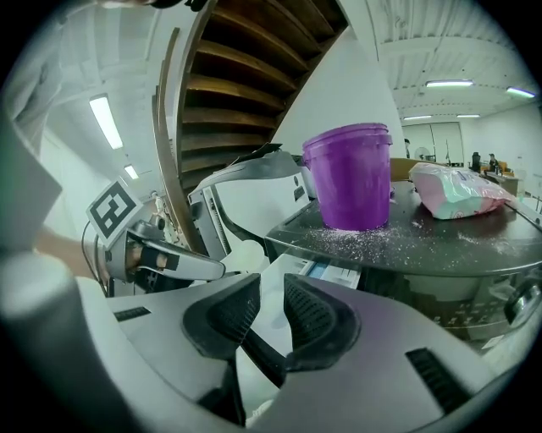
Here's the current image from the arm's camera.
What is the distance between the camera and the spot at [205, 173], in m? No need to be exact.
Approximately 1.54 meters.
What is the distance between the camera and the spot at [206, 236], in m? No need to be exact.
Approximately 0.76 meters.
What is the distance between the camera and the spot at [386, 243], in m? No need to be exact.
Approximately 0.14 meters.
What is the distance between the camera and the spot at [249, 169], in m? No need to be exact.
Approximately 0.50 meters.
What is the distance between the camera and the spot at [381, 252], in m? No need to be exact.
Approximately 0.13 meters.
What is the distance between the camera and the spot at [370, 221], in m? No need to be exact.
Approximately 0.18 meters.
